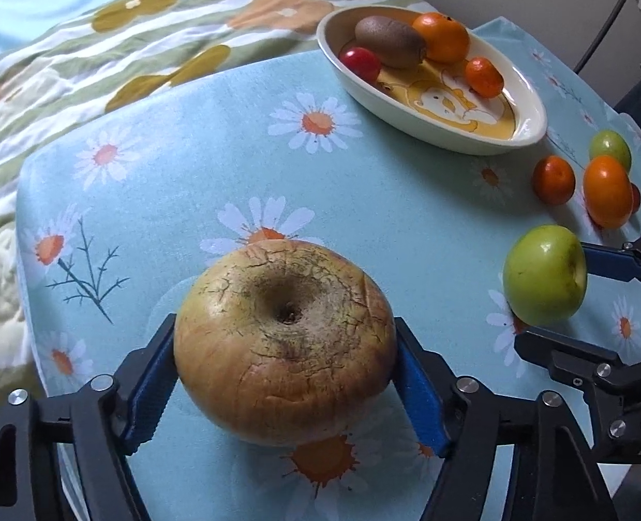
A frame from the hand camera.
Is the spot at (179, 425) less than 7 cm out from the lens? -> No.
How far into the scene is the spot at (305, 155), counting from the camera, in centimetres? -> About 18.3 cm from the camera.
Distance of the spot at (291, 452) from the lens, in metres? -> The spot at (291, 452) sits about 0.119 m away.
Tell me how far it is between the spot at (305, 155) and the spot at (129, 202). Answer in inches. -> That's roughly 4.3 in.
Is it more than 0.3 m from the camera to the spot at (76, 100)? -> Yes.
